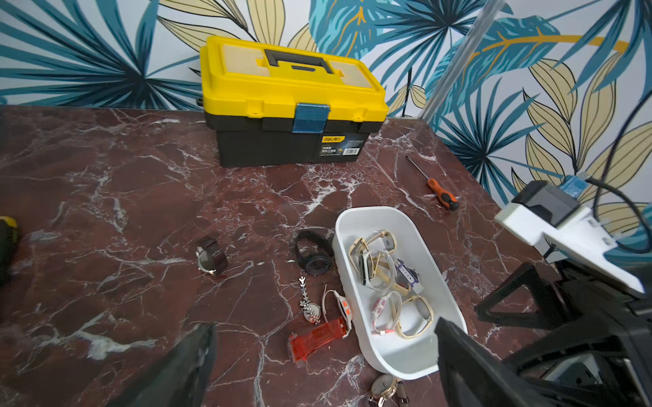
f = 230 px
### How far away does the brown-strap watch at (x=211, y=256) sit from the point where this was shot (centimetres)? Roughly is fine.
I'd say 30 centimetres.

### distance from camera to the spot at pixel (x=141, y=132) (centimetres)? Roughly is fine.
The camera is 47 centimetres from the spot at pixel (x=141, y=132).

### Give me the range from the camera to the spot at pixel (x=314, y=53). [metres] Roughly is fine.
Its depth is about 0.49 metres.

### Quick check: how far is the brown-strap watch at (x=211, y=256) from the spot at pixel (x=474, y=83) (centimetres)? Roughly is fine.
It's about 88 centimetres.

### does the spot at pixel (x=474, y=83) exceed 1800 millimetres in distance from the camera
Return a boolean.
False

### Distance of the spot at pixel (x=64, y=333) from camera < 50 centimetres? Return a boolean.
True

